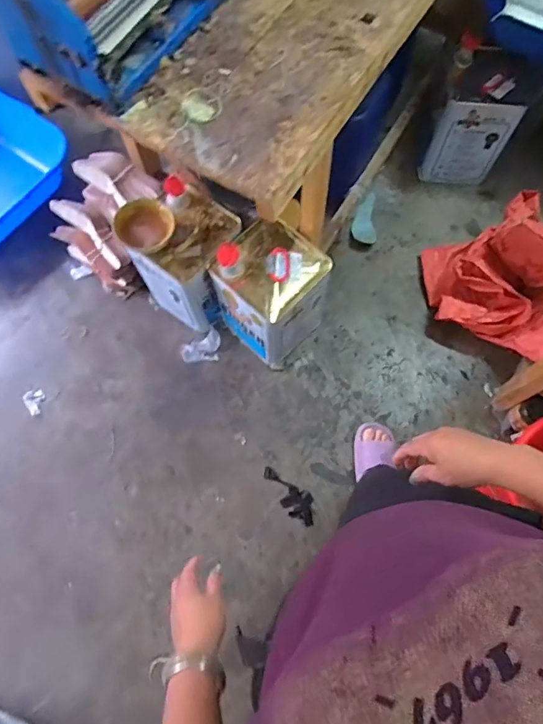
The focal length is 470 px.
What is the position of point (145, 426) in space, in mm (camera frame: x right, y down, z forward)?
(-376, 190, 1421)

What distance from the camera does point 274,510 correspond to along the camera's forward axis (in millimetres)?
1346

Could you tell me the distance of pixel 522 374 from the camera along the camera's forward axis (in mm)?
1313

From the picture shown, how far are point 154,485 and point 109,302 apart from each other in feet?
1.98

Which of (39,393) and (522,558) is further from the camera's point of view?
(39,393)

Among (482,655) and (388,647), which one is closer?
(482,655)

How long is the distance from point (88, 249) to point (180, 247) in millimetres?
398

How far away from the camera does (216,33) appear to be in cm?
98.9

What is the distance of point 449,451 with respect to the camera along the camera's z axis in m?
0.53

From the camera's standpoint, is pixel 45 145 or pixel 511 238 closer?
pixel 511 238

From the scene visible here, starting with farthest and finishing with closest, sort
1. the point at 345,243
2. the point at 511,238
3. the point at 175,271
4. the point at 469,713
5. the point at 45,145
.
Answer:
1. the point at 45,145
2. the point at 345,243
3. the point at 511,238
4. the point at 175,271
5. the point at 469,713

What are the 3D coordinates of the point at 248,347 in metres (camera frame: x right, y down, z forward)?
(-0.072, -0.046, 1.464)

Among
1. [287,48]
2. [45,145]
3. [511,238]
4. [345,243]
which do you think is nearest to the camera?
[287,48]

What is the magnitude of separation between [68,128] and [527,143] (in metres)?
1.66

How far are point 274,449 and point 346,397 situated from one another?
0.887ft

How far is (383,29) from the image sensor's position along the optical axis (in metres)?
0.96

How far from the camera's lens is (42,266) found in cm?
156.0

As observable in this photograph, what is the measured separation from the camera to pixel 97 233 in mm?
1354

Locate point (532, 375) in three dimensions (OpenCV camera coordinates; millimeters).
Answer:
(706, 36, 1268)

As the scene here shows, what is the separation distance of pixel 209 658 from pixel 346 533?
245 millimetres

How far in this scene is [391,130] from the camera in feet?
5.43

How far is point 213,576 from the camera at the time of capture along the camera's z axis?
25.43 inches

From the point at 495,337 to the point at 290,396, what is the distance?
64.4cm
